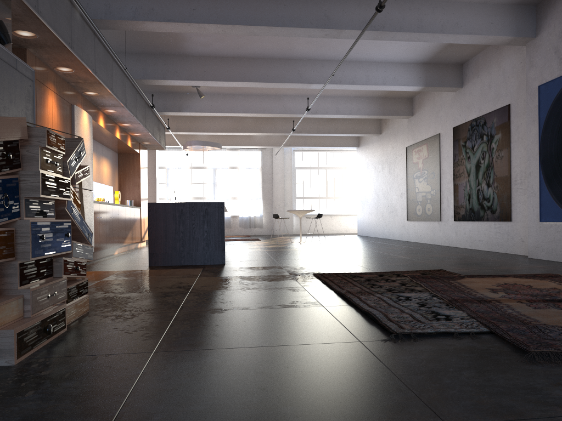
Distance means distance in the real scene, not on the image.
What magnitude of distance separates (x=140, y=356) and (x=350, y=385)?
112 centimetres

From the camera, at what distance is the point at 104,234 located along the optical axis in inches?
353

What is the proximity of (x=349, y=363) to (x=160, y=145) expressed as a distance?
11850mm

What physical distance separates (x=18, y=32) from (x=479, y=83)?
8.09 metres

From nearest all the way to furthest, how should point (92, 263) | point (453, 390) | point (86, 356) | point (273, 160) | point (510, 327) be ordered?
point (453, 390), point (86, 356), point (510, 327), point (92, 263), point (273, 160)

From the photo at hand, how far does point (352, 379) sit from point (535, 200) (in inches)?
263

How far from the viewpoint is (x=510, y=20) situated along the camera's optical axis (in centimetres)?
754

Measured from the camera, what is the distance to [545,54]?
7.38 meters

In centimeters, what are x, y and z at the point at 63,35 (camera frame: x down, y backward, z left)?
(-209, -547, 269)

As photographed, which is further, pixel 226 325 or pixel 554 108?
pixel 554 108

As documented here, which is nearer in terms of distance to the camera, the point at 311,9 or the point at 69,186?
the point at 69,186

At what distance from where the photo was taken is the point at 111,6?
670 centimetres

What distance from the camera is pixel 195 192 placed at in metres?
21.0

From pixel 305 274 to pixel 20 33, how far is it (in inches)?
162

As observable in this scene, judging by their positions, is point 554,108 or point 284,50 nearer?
point 554,108

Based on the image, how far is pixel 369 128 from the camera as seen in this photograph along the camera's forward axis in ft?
53.1

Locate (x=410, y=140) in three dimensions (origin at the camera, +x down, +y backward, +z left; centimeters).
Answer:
(-227, -1357, -304)

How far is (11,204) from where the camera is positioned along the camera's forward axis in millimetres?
2606

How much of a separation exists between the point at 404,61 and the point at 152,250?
652 cm

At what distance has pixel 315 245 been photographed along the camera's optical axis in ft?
40.0

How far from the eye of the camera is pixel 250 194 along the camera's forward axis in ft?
69.3

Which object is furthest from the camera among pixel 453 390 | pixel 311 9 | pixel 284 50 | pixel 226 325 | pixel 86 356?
pixel 284 50

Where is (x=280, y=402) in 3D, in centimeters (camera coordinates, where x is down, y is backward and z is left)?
(68, -181, 8)
